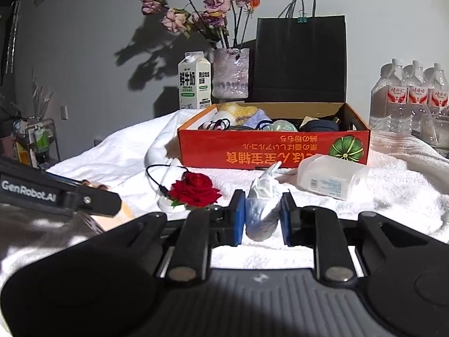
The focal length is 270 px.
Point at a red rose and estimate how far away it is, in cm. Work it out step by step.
Pixel: (194, 190)
Opposite edges: (191, 206), (200, 173)
Span in pixels = sqrt((200 - 191)^2 + (206 - 173)^2) = 34 px
True span ≈ 4.1 cm
Depth = focal length * true span / span in pixels = 270 * 4.1 / 34 = 32.6 cm
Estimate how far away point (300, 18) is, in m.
0.651
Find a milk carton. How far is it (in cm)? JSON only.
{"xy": [194, 70], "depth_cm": 71.5}
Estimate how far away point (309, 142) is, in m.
0.412
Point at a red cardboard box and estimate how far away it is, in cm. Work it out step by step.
Pixel: (204, 148)
Opposite edges: (178, 137), (370, 134)
Span in pixels = sqrt((370 - 178)^2 + (137 - 134)^2) = 192 px
True span ≈ 31.5 cm
Depth = focal length * true span / span in pixels = 270 * 31.5 / 192 = 44.3 cm
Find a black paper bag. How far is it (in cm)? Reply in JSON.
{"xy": [300, 58], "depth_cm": 66.7}
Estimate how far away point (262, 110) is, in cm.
57.8
